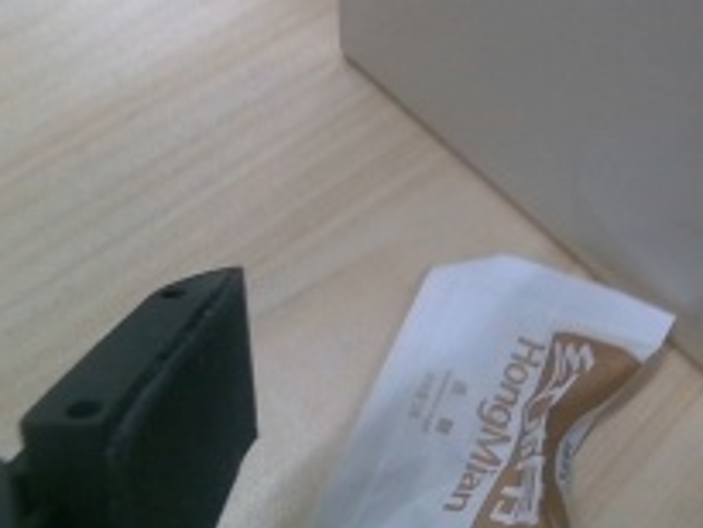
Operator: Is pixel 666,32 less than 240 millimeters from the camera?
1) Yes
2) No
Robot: 1
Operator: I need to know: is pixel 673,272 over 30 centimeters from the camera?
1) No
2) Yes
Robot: 1
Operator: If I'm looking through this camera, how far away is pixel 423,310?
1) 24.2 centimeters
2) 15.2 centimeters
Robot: 2
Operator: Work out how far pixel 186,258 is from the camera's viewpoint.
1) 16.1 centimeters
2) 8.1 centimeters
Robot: 1
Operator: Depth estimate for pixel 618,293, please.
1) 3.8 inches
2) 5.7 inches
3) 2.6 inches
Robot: 2
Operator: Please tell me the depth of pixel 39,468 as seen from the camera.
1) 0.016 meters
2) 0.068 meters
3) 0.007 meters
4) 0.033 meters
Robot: 2
